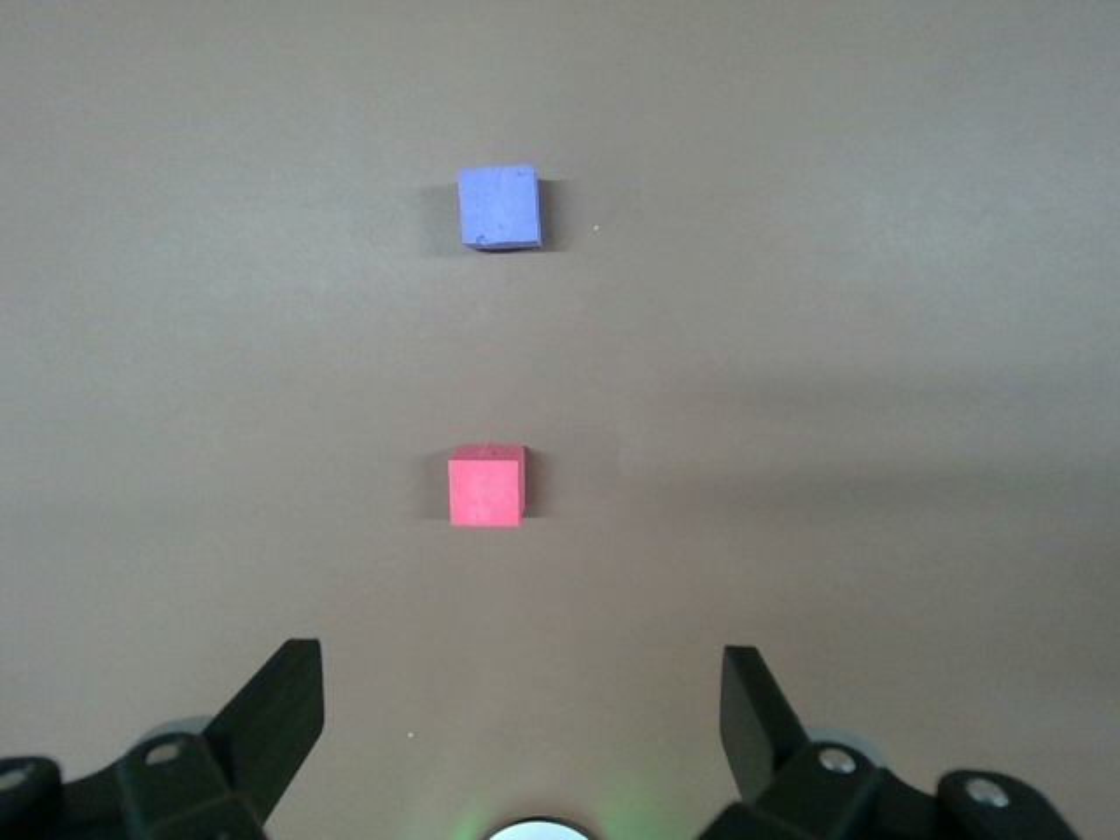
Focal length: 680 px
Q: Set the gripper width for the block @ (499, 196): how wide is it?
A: ~6.3 cm
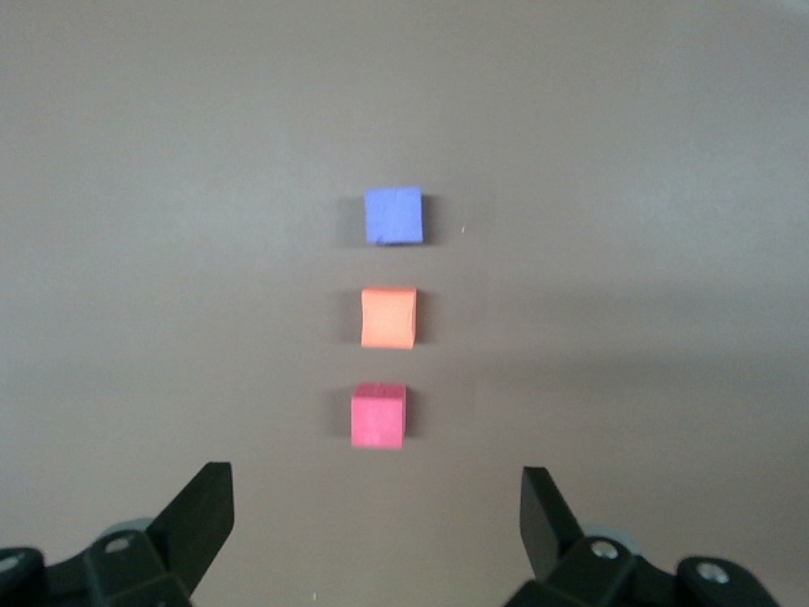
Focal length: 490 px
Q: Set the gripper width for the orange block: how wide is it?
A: ~5.9 cm
